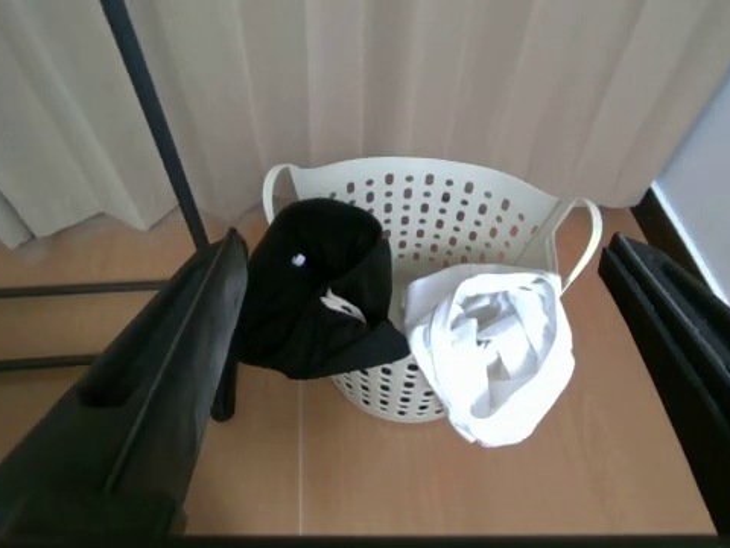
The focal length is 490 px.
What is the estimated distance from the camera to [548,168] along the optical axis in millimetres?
1109

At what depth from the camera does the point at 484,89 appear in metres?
0.919

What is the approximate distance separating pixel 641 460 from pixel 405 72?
0.801 m

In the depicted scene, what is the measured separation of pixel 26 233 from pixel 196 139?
0.456 m

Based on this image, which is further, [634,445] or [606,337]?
[606,337]

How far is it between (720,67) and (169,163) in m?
0.979

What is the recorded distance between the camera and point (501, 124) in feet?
3.257

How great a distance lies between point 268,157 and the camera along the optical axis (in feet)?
3.440

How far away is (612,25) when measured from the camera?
82.6 centimetres

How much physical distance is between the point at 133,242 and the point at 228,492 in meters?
0.605

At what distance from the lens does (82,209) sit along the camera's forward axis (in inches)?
43.24

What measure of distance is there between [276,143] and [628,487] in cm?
91.1

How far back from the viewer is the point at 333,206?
63.2 centimetres

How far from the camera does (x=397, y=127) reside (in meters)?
0.964

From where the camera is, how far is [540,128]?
1017 mm

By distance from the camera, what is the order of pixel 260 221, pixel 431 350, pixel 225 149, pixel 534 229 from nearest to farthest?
1. pixel 431 350
2. pixel 534 229
3. pixel 225 149
4. pixel 260 221

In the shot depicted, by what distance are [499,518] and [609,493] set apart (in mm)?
198

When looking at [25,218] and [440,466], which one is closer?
[440,466]

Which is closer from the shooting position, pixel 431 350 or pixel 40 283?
pixel 431 350

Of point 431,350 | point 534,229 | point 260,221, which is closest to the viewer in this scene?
point 431,350

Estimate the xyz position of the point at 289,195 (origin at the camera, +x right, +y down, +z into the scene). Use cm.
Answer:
(-11.4, -12.0, 76.8)

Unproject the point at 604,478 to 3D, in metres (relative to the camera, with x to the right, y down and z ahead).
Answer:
(0.415, 0.354, 0.833)

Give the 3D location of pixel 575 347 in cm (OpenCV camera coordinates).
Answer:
(42.8, 14.9, 98.3)
